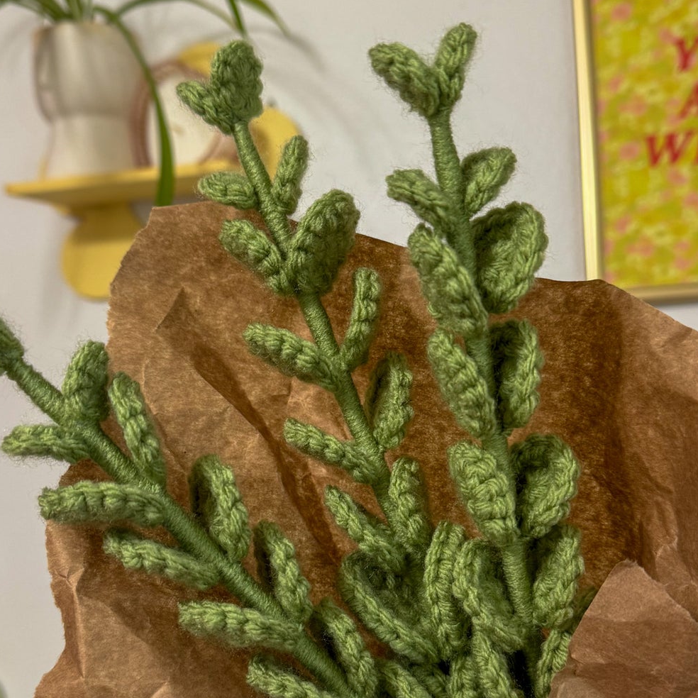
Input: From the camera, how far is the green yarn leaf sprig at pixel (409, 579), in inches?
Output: The distance from the camera to the green yarn leaf sprig at pixel (409, 579) is 15.1 inches.
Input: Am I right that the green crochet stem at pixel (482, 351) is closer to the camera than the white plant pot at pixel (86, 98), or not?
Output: Yes
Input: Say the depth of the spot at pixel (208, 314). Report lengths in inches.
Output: The spot at pixel (208, 314) lies at roughly 15.6 inches from the camera.
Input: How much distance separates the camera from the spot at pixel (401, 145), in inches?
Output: The image puts the spot at pixel (401, 145) at a depth of 29.2 inches.
